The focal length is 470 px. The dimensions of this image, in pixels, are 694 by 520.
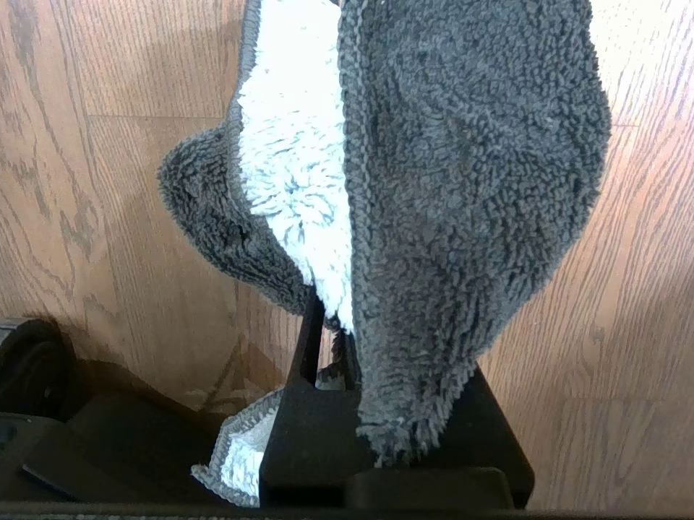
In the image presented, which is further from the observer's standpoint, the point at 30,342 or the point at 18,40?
the point at 30,342

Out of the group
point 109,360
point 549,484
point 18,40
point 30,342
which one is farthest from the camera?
point 549,484

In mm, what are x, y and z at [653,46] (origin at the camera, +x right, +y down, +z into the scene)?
(267, -187, 414)

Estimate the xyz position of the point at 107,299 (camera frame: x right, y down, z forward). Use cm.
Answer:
(-26.1, 4.2, 49.5)

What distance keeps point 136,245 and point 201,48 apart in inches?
8.03

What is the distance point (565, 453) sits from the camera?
0.591 m

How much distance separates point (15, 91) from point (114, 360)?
0.963 ft

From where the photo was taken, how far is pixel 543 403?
0.563 meters

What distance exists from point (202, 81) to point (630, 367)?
21.58 inches

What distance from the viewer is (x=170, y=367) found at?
53.1 centimetres

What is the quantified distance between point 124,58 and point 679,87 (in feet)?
1.634

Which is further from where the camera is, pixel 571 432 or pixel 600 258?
pixel 571 432

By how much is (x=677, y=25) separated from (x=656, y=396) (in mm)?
394

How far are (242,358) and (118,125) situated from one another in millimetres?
275

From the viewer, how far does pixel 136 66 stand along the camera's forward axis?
0.406 meters

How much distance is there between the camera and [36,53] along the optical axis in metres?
0.398

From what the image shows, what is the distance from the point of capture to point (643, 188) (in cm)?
46.3

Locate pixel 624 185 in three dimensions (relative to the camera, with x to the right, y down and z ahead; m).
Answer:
(0.269, -0.073, 0.462)

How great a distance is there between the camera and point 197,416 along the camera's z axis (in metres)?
0.554

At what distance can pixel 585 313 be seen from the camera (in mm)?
516

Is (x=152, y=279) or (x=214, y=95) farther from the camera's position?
(x=152, y=279)

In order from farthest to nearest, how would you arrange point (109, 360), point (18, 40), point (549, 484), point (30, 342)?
1. point (549, 484)
2. point (109, 360)
3. point (30, 342)
4. point (18, 40)

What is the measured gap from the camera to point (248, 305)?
50.2 cm
